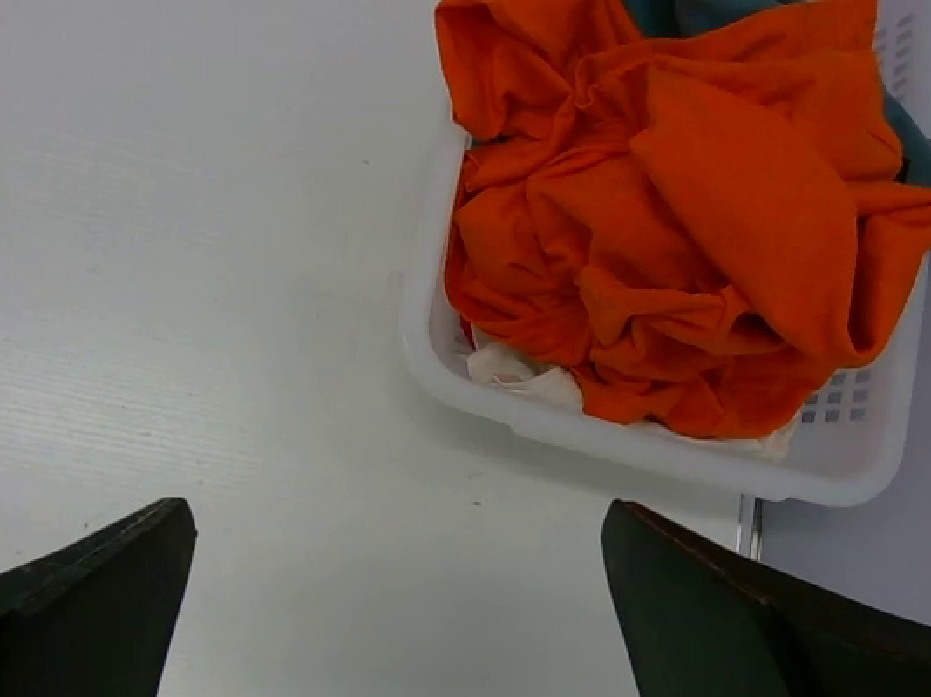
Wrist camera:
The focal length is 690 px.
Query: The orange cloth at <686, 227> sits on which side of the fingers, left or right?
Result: right
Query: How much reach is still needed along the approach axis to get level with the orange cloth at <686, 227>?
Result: approx. 15.0 centimeters
